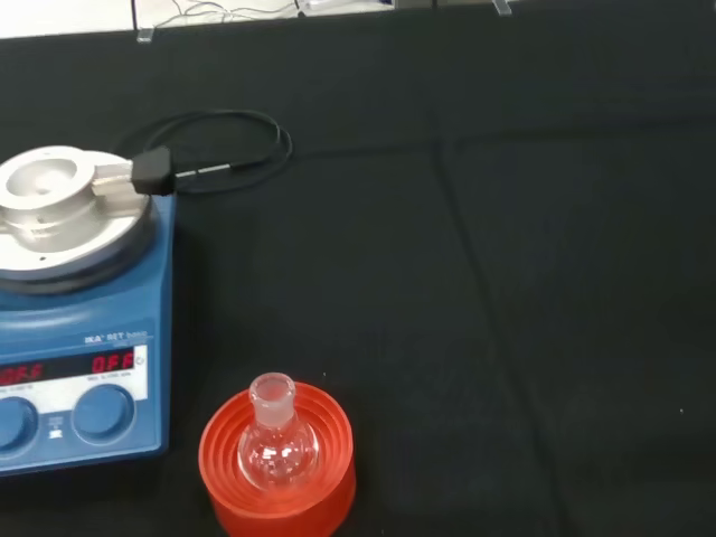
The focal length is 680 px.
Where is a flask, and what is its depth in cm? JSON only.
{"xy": [275, 443], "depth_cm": 41.1}
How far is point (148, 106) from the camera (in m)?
0.79
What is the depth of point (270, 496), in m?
0.41
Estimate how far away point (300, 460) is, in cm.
42.0
